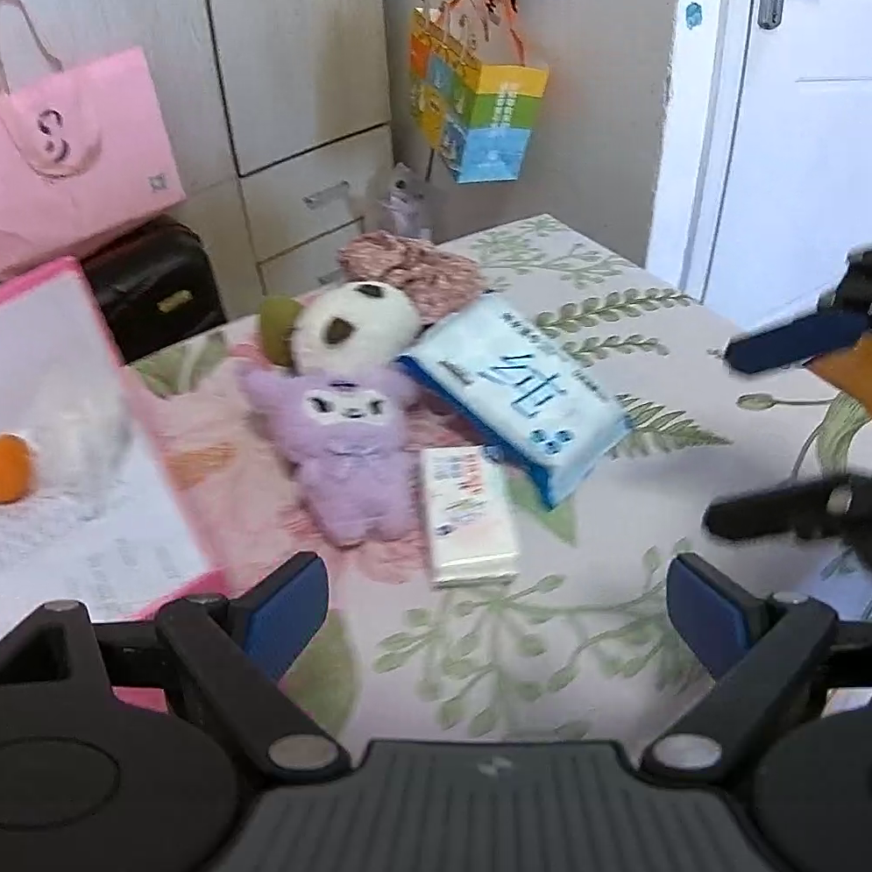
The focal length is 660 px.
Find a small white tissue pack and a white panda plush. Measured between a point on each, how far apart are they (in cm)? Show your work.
Small white tissue pack: at (471, 514), depth ≈ 32.6 cm
White panda plush: at (357, 322), depth ≈ 37.9 cm
Gap in the image plane ≈ 12.5 cm
Depth gap = 37.9 - 32.6 = 5.3 cm
Distance = sqrt(gap in the image plane^2 + depth gap^2) = sqrt(12.5^2 + 5.3^2) = 13.6 cm
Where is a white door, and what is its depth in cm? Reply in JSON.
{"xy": [817, 72], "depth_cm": 85.1}
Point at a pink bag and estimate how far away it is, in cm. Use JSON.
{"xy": [63, 159], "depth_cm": 71.8}
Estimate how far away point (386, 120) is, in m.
1.229
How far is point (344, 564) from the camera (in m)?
0.325
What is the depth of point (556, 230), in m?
0.597
